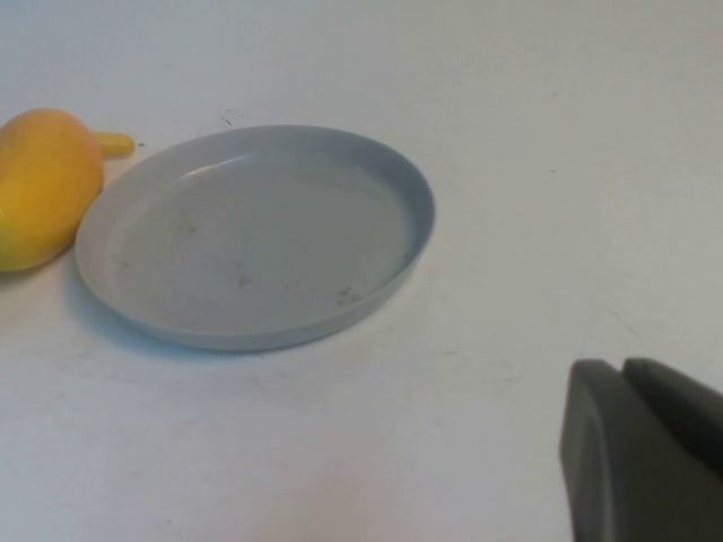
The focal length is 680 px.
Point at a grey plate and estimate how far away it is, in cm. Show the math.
Location: (254, 237)
Endpoints: (76, 238), (428, 238)
Size in pixels = 428 - 76 = 352 px
Actual size ≈ 18.0 cm
Distance from the camera = focal length · actual size / size in pixels = 680 · 18.0 / 352 = 34.8 cm
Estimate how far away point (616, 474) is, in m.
0.080
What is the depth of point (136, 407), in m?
0.285
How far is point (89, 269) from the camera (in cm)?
33.7
